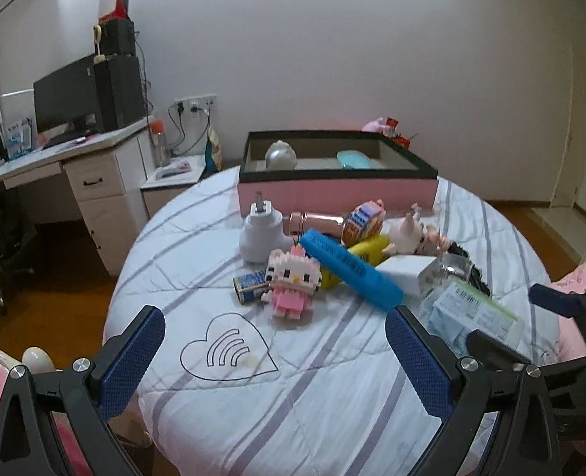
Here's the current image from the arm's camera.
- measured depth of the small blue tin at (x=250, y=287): 216 mm
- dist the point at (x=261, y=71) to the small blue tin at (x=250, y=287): 1347 mm
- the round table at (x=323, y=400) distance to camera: 145 mm
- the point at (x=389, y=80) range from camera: 1288 mm
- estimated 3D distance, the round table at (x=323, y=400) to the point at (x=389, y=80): 1624 mm
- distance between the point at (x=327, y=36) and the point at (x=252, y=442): 1568 mm
